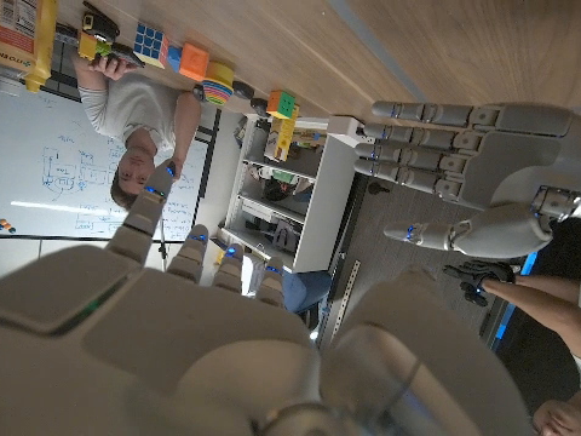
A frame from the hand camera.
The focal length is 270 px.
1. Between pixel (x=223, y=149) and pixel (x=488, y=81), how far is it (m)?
2.132
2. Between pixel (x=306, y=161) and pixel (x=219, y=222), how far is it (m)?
0.963
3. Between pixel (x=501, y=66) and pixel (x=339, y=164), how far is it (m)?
1.445
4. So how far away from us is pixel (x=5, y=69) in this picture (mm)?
437
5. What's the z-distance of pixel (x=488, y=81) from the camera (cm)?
37.0
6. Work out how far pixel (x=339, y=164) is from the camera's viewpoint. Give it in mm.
1763
